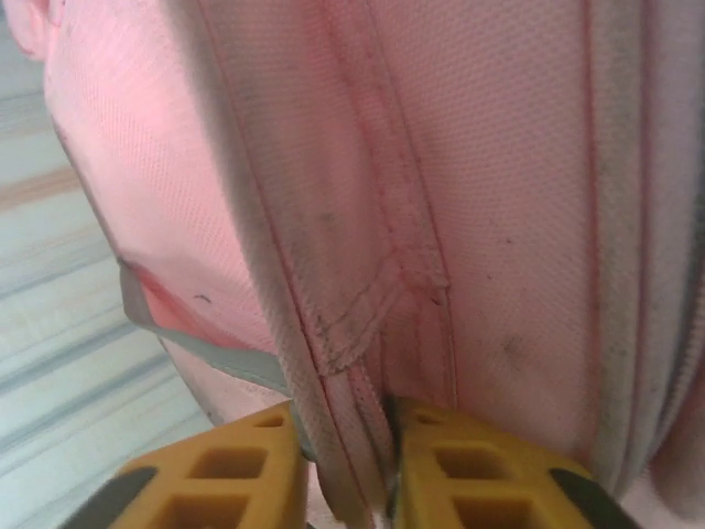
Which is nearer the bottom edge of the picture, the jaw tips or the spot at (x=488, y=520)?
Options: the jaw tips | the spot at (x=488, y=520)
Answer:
the spot at (x=488, y=520)
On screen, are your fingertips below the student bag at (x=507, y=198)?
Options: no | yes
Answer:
yes
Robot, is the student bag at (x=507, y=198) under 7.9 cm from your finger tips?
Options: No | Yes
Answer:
Yes
